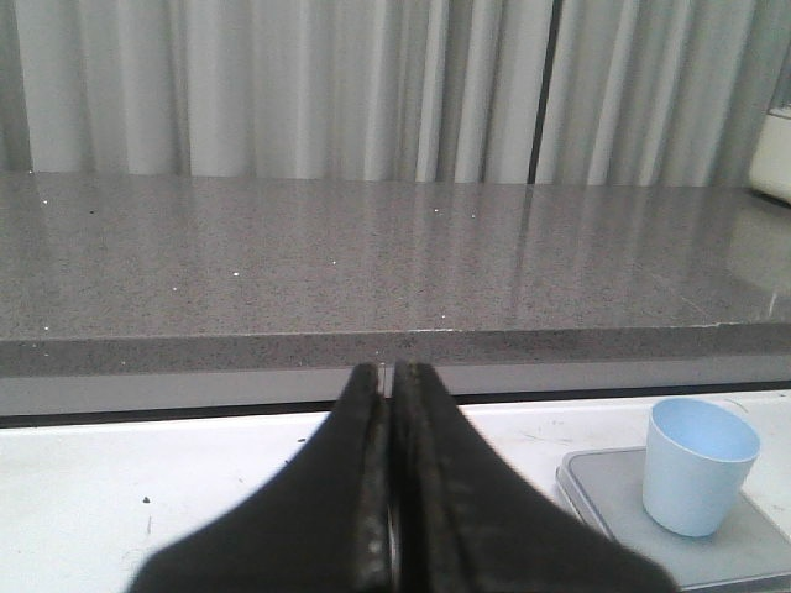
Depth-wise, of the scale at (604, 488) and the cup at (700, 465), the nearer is the cup.
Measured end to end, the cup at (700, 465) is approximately 10.2 cm.
